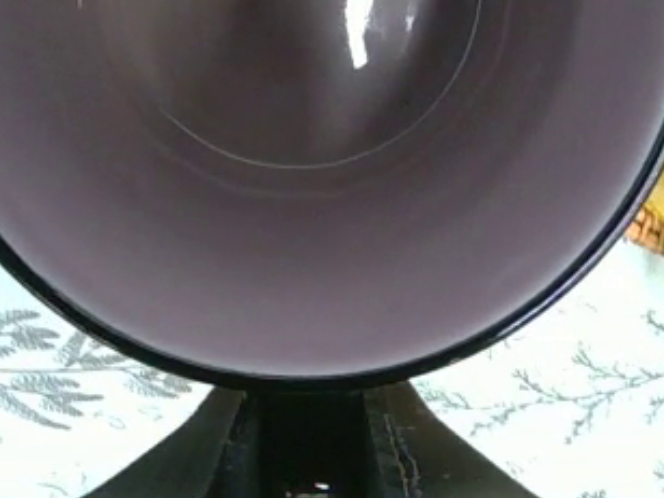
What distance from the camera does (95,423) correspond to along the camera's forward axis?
24.1 centimetres

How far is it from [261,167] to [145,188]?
0.024m

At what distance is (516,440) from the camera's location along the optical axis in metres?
0.261

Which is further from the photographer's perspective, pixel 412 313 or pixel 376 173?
pixel 376 173

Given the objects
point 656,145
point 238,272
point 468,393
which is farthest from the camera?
point 468,393

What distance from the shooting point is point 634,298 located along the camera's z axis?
0.253 m

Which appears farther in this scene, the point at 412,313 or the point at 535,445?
the point at 535,445

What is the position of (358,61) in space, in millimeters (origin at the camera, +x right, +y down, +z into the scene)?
(4, -30, 136)

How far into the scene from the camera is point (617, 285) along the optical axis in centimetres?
25.1

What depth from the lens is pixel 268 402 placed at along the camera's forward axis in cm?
11.9

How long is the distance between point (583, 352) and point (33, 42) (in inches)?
7.70

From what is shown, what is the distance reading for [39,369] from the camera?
0.235 meters

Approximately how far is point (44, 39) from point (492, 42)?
0.064 meters

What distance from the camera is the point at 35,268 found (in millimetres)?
97

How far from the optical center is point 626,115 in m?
0.099

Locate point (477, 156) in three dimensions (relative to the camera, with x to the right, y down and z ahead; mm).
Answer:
(21, -13, 122)

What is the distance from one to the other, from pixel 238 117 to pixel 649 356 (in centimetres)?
17.4

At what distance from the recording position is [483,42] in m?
0.129

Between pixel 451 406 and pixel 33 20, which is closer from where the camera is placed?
pixel 33 20

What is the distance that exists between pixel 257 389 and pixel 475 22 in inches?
2.60

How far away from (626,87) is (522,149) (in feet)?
0.061

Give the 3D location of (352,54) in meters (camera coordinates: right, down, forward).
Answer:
(0.003, -0.031, 0.136)

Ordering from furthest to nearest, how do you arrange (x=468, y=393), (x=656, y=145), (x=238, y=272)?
(x=468, y=393) > (x=238, y=272) > (x=656, y=145)
